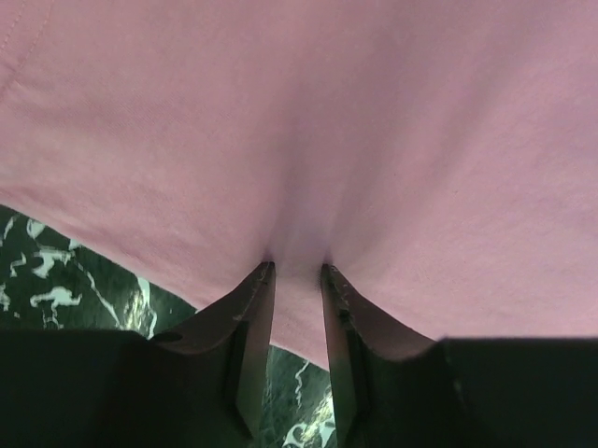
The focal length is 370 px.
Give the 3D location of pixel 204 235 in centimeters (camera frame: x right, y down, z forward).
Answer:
(-3.8, 0.3, 14.4)

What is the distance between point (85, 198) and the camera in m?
0.137

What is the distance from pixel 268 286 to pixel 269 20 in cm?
8.5

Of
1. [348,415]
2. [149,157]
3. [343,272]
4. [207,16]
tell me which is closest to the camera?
[348,415]

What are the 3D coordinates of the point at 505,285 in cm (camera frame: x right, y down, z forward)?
(8.6, 2.4, 15.3)

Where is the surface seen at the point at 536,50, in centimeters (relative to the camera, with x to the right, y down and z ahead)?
(7.4, -5.5, 11.2)

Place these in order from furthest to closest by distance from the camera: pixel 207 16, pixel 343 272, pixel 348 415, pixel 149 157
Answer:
pixel 343 272
pixel 149 157
pixel 207 16
pixel 348 415

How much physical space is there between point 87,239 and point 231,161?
0.069m

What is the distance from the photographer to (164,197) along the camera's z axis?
5.37 inches

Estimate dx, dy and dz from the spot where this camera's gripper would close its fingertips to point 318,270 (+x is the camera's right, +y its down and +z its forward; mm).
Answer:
(9, -2, 1)

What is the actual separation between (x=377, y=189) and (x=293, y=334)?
0.254 feet

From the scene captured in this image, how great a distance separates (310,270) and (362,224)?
0.029 meters

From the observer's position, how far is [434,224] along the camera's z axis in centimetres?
14.0

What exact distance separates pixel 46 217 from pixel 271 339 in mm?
106

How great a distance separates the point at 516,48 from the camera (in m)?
0.112

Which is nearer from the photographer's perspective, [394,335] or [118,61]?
[394,335]

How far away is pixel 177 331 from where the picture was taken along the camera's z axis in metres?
0.078

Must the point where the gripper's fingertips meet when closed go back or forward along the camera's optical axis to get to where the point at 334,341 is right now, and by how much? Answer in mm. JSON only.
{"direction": "back", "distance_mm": 51}

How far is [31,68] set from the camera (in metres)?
0.116

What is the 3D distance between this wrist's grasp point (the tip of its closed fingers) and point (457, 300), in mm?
71

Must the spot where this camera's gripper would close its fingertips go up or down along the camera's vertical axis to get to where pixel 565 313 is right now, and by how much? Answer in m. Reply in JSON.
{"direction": "down", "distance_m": 0.019}

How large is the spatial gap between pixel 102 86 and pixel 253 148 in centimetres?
5.3

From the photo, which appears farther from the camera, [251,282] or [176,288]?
[176,288]

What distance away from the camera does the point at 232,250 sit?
0.481 feet

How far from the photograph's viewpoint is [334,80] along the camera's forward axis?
0.117 m

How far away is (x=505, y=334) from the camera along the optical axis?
165 mm

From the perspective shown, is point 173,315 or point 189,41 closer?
point 189,41
